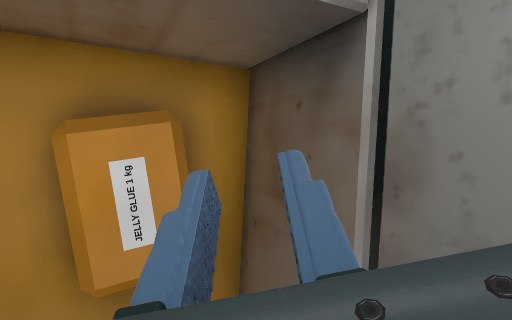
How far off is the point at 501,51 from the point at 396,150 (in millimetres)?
73

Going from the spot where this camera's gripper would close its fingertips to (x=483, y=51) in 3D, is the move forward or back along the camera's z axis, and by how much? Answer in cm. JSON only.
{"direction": "forward", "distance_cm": 2.3}

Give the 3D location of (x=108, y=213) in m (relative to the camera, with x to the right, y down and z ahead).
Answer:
(-0.128, 0.046, 0.300)

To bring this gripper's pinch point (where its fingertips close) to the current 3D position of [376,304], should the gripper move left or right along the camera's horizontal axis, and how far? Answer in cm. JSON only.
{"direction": "right", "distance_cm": 2.3}

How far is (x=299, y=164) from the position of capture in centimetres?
13.2

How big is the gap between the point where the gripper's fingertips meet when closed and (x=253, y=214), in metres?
0.236

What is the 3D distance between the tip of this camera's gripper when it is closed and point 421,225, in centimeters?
11.3

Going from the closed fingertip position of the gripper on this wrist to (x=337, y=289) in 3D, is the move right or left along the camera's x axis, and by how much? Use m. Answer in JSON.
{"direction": "right", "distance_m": 0.018}

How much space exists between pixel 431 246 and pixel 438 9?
0.133 meters

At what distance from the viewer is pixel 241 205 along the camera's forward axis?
1.334 ft

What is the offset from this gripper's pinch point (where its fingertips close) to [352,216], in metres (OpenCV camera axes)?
(0.069, 0.030, 0.083)

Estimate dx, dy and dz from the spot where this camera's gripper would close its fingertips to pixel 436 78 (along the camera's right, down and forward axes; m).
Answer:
(0.105, -0.055, 0.042)

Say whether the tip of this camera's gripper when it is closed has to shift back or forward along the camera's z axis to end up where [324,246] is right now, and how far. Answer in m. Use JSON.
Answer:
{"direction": "back", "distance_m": 0.064}

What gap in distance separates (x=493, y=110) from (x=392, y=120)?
0.183 ft

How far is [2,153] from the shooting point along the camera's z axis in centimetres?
30.8

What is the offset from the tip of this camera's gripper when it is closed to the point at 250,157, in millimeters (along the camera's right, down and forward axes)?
(-3, -12, 244)

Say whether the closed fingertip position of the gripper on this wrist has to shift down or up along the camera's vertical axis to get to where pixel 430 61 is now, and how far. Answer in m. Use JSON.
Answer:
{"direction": "up", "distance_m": 0.065}

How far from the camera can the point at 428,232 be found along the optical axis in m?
0.196

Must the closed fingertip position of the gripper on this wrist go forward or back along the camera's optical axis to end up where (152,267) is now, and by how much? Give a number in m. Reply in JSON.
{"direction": "back", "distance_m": 0.055}

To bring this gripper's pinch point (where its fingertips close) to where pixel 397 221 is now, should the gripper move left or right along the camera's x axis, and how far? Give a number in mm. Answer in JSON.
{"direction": "right", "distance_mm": 90}
